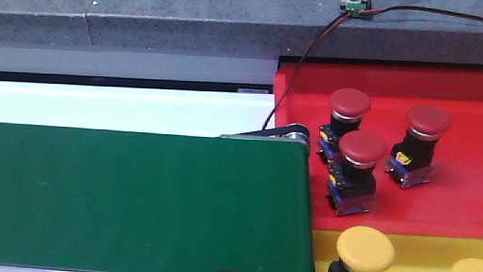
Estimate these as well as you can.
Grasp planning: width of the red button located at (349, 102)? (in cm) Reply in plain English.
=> The width across the red button located at (349, 102) works out to 3.5 cm.
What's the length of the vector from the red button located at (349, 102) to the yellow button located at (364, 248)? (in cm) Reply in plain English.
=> Taking depth into account, the red button located at (349, 102) and the yellow button located at (364, 248) are 16.5 cm apart.
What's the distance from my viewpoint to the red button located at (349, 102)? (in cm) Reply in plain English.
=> By my estimate, the red button located at (349, 102) is 42.3 cm from the camera.
